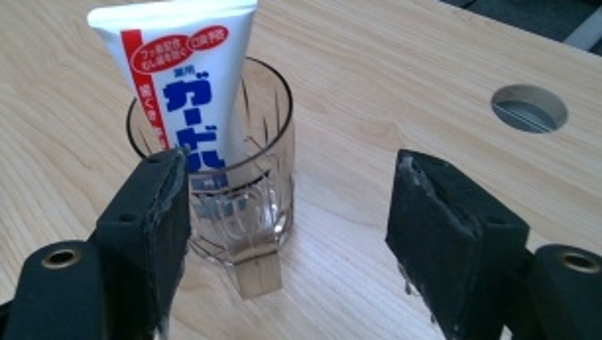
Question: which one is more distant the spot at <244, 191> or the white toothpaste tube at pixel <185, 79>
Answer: the spot at <244, 191>

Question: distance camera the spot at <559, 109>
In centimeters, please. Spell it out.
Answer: thirty-three centimetres

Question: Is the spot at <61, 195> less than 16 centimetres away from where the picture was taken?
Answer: no

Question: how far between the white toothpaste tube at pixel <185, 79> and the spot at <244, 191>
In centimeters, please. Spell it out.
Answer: five centimetres

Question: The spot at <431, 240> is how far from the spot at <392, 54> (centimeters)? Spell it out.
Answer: thirty-one centimetres

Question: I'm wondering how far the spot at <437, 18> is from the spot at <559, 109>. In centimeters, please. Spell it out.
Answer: thirteen centimetres

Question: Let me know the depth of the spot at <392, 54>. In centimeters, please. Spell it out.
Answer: thirty-seven centimetres

